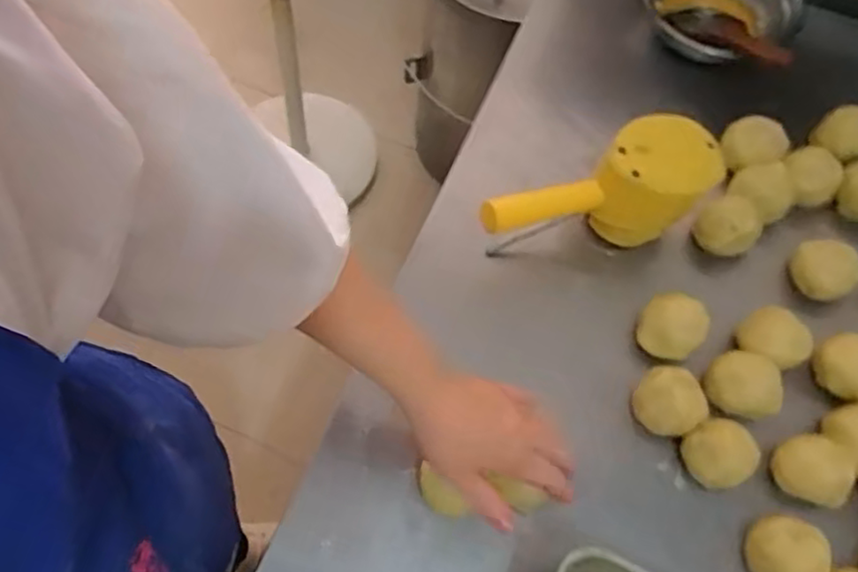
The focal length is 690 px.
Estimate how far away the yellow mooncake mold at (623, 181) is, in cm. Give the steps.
Edge pixels: (490, 233), (695, 120)
Actual size ≈ 20.7 cm
Size in pixels = sqrt((695 - 490)^2 + (233 - 120)^2) = 234 px
Depth = focal length * actual size / size in pixels = 690 * 20.7 / 234 = 61.0 cm
